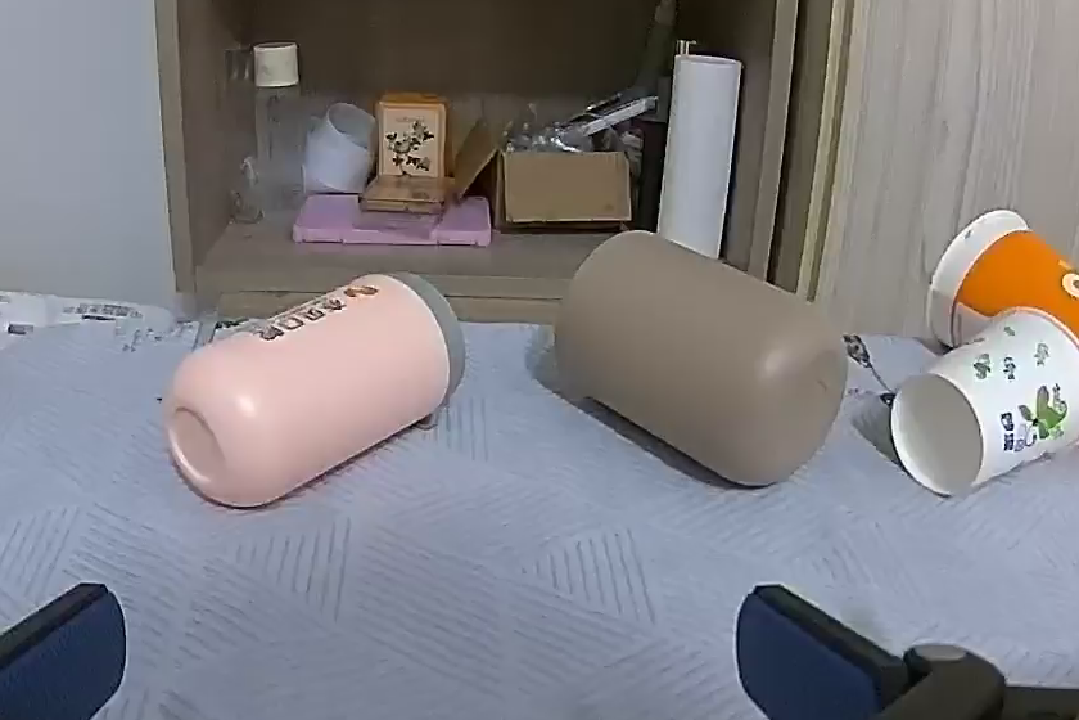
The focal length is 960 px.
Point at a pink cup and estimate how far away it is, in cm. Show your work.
Pixel: (312, 385)
Edges: (172, 456), (454, 315)
Apparent span = sqrt((454 - 172)^2 + (456 - 315)^2) = 315 px
Actual span ≈ 12.0 cm
Distance = focal length * actual span / apparent span = 960 * 12.0 / 315 = 36.6 cm
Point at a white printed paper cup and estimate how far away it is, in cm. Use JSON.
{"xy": [1011, 396], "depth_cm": 33.1}
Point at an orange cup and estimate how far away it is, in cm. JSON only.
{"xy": [997, 262], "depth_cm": 42.5}
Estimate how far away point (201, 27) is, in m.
0.749
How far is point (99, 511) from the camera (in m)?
0.338
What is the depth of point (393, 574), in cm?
31.4
